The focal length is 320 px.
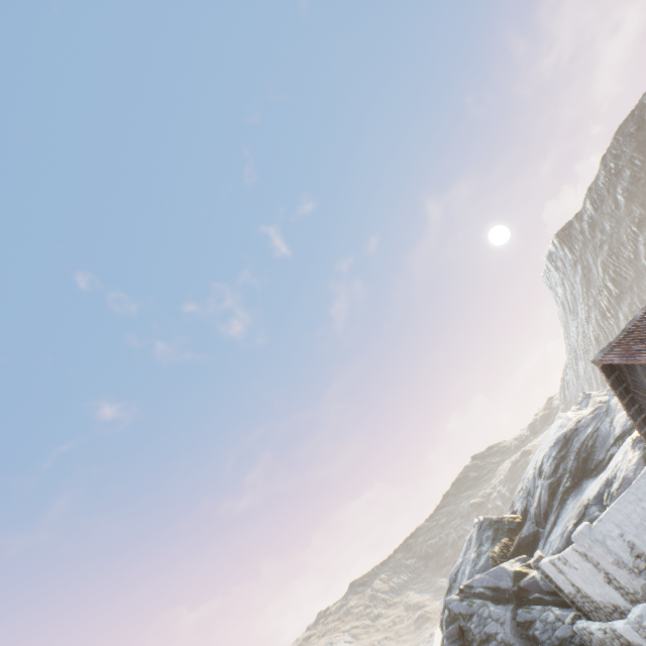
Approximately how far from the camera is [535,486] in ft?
86.3

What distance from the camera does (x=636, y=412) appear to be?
38.7 ft

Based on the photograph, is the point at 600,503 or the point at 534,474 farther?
the point at 534,474

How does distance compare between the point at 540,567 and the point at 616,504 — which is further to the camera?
the point at 540,567

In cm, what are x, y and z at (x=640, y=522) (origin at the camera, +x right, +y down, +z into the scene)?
(1104, 693, 1123)

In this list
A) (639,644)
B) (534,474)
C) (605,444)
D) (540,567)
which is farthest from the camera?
(534,474)

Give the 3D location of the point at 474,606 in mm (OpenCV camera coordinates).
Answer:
(8635, 16093, 18359)

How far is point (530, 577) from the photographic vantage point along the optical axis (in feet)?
57.1

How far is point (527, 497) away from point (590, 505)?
9765 millimetres

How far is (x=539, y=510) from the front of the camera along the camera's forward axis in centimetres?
2397

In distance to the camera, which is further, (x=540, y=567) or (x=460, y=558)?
(x=460, y=558)

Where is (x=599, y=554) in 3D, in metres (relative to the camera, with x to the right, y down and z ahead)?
(9.52, 7.99, 11.14)

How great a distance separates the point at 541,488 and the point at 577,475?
287cm

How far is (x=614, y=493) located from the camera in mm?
16094

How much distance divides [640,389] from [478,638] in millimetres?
15437

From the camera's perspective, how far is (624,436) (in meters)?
20.7

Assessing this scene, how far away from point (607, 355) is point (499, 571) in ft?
50.7

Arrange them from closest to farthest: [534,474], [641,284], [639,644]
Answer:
[639,644]
[534,474]
[641,284]

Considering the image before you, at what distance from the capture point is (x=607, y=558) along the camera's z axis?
36.0 feet

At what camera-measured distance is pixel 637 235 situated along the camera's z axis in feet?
260

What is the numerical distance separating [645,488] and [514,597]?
34.8 ft

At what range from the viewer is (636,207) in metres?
79.9

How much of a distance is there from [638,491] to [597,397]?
724 inches
